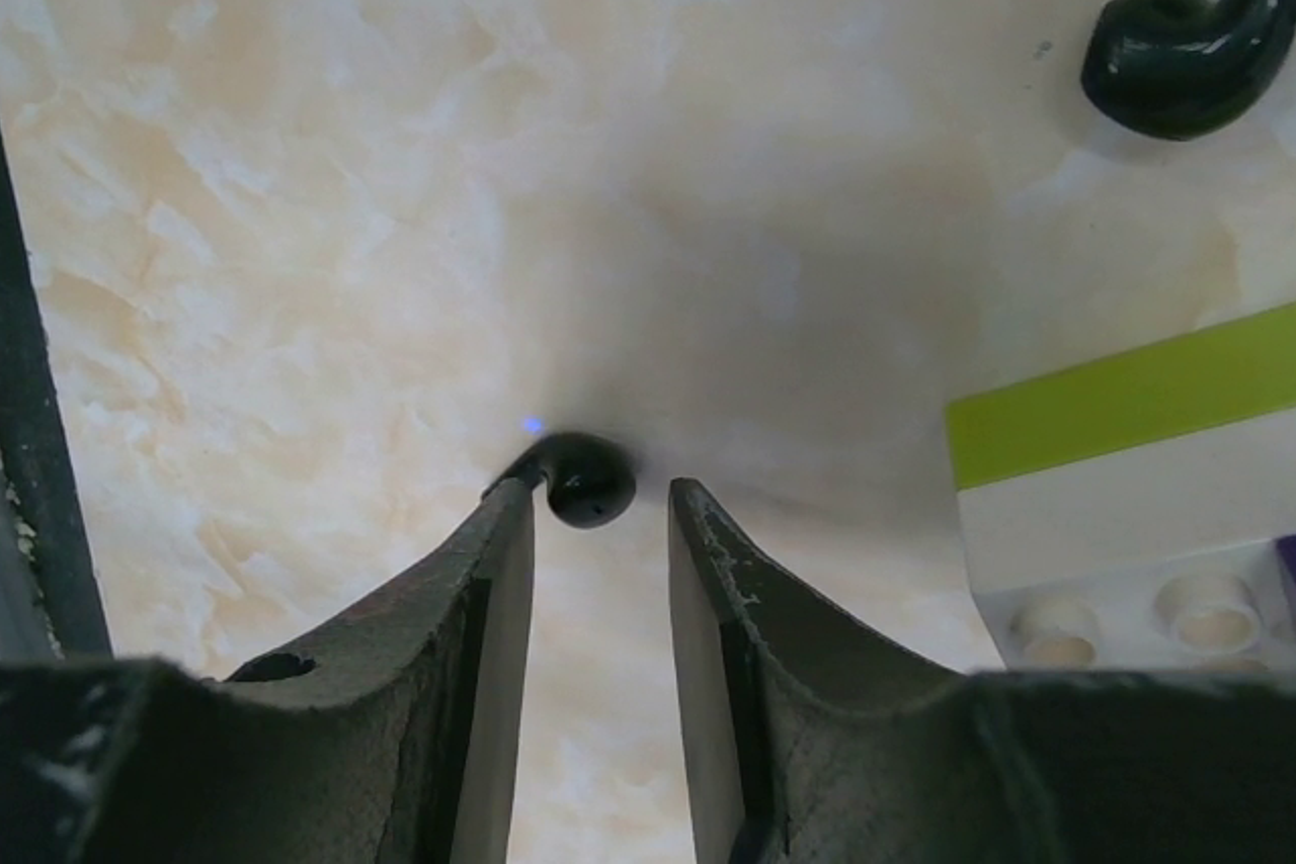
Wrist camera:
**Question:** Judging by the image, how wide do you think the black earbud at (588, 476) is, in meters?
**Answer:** 0.020 meters

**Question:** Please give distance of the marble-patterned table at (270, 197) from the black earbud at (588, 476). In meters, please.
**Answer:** 0.069 meters

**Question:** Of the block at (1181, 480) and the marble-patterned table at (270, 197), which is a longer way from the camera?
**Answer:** the marble-patterned table

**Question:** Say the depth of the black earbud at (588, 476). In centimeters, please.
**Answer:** 15.2 centimeters

